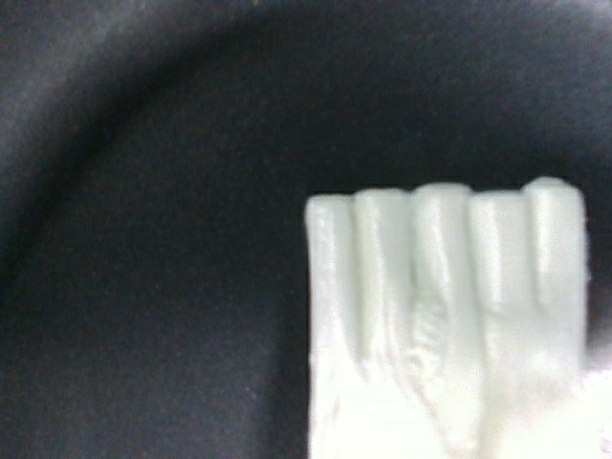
Report the depth value at the surface at (364, 390). [mm] Digits only.
92
What's the depth to the surface at (117, 294)? [mm] Digits only.
112
Need depth of the surface at (523, 399) from the camera. [mm] Digits only.
90
In this picture, how far from the camera is the surface at (424, 330)? [mm] Digits only.
95
From the camera, how far is the surface at (324, 384)? [mm] Digits only.
95
What depth does the camera see the surface at (192, 198) at? [mm] Digits only.
111
